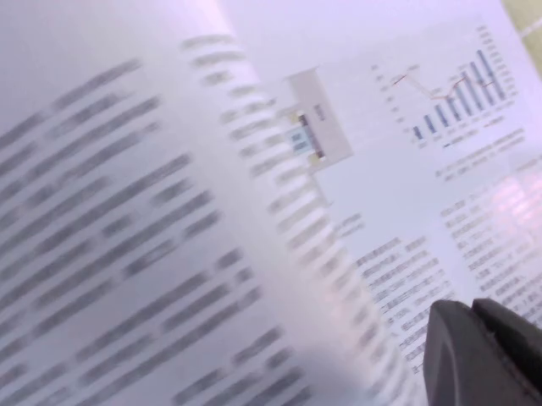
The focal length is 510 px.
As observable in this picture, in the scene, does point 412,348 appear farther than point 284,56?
No

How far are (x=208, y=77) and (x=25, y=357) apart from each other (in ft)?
0.406

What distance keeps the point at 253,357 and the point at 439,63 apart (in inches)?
7.03

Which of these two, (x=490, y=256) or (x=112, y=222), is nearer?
(x=112, y=222)

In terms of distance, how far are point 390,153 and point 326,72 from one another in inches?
1.92

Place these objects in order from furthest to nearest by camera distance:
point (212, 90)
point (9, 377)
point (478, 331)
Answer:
point (212, 90)
point (9, 377)
point (478, 331)

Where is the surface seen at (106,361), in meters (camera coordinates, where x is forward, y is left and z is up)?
(0.171, 0.056, -0.053)

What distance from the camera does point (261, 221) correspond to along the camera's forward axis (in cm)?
20.2

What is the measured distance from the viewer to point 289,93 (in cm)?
22.8

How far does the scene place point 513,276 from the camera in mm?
241

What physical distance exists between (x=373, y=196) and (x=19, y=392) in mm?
156

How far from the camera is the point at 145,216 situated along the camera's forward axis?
7.34 inches

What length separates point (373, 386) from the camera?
0.656 ft

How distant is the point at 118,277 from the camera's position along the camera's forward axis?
179mm

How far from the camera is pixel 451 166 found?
0.815 feet

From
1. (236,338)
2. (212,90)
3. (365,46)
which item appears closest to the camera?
(236,338)

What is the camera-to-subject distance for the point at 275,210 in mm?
206

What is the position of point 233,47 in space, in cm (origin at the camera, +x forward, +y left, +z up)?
(22.2, 1.7, 6.9)

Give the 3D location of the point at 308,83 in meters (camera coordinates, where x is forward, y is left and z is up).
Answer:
(0.233, -0.017, 0.056)

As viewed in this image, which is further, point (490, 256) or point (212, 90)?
point (490, 256)

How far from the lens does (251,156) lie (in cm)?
20.9

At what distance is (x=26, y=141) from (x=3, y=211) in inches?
1.04

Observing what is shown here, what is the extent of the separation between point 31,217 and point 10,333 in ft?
0.127
